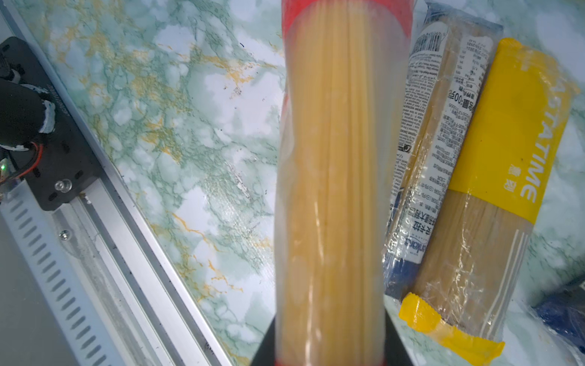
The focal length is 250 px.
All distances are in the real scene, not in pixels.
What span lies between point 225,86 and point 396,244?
239 mm

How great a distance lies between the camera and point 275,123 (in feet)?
0.909

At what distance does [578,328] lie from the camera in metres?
0.187

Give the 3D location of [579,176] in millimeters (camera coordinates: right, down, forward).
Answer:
(281, -4, 211)

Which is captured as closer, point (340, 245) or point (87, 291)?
point (340, 245)

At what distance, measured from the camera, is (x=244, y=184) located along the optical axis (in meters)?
0.280

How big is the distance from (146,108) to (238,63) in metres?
0.116

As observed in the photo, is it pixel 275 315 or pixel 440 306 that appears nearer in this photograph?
pixel 275 315

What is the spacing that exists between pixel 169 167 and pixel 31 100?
6.00 inches

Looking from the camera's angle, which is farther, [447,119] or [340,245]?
[447,119]

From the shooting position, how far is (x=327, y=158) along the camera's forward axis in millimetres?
69

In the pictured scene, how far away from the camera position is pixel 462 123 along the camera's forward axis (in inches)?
8.34

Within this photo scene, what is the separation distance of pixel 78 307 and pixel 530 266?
0.457m

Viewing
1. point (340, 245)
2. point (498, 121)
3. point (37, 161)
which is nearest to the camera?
point (340, 245)

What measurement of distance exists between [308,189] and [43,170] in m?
0.366

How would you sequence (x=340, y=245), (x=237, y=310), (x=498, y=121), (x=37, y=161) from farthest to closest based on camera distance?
(x=37, y=161)
(x=237, y=310)
(x=498, y=121)
(x=340, y=245)

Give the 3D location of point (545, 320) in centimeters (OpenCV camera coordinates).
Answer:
(22.3, 11.5, 20.3)

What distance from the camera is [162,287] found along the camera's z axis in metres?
0.293

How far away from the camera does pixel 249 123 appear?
283 millimetres

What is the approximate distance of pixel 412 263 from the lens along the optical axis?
0.707ft

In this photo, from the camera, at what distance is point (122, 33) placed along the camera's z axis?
1.051 feet

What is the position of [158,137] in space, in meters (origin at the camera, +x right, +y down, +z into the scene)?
(-0.148, -0.049, 0.303)

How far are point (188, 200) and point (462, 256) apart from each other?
0.273 metres
